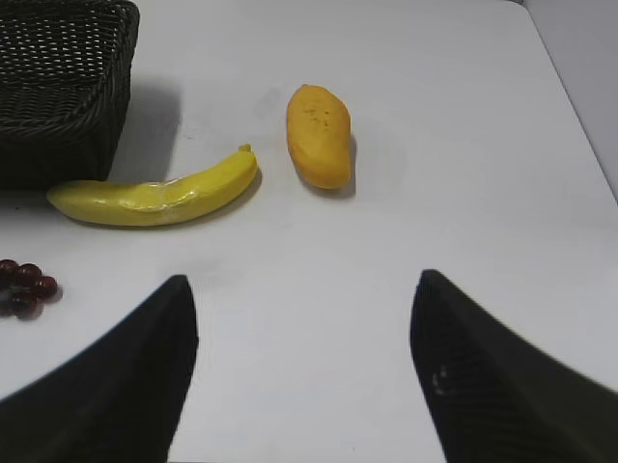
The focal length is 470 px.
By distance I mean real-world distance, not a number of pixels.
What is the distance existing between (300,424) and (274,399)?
24 mm

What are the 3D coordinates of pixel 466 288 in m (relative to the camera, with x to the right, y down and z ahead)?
(0.125, 0.060, 0.382)

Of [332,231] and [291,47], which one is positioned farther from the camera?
[291,47]

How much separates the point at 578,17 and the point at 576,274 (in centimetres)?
31.2

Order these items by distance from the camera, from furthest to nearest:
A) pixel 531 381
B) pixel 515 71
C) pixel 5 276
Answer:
pixel 515 71 > pixel 5 276 > pixel 531 381

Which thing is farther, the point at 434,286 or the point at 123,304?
the point at 123,304

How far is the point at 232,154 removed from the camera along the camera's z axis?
43.4cm

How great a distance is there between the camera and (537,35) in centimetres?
60.9

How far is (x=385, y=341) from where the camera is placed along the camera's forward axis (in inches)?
13.86

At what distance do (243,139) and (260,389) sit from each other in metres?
0.250

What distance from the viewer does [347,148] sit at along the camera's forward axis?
0.428 m

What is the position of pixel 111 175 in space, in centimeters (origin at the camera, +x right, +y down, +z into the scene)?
(-18.7, -3.6, 44.6)

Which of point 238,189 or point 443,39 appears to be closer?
point 238,189

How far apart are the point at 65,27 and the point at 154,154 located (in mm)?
151

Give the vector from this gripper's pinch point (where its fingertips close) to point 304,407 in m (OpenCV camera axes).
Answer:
(-0.003, 0.106, 0.201)

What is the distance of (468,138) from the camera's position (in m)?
0.489

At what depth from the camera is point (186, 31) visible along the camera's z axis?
0.594 m

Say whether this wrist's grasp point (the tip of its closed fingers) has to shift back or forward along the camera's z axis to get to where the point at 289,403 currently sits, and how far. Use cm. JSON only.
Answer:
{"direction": "forward", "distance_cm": 20.2}

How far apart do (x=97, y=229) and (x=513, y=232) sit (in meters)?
0.360

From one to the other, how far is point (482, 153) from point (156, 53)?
0.386 metres

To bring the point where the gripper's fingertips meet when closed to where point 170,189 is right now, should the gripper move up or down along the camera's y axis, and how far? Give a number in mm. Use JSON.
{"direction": "up", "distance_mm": 46}

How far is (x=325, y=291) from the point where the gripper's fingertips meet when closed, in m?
0.259

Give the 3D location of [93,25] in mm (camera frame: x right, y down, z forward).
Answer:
(-210, -182, 461)

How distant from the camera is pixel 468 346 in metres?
0.085

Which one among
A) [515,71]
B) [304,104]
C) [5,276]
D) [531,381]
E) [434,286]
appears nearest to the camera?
[531,381]

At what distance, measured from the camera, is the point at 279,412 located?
0.320m

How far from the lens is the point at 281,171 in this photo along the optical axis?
0.455 meters
